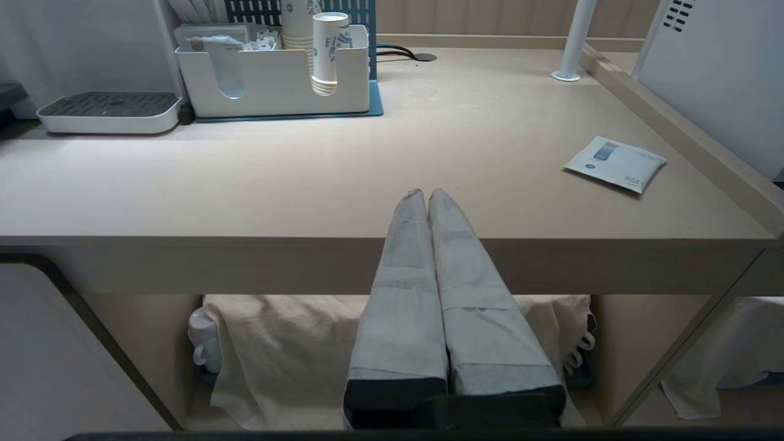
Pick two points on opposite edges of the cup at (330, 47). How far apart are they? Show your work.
Physical size ≈ 5.5 cm
Opposite edges: (313, 48), (350, 47)
Apparent size = √((350 - 313)² + (48 - 47)²) = 37 px
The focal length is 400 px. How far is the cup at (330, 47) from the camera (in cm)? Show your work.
Distance from the camera = focal length · physical size / apparent size = 400 · 5.5 / 37 = 59.5 cm
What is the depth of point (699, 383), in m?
0.769
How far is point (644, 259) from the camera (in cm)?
44.6
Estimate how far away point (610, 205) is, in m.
0.469
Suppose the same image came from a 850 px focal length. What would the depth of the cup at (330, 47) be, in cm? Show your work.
Distance from the camera = focal length · physical size / apparent size = 850 · 5.5 / 37 = 126.4 cm
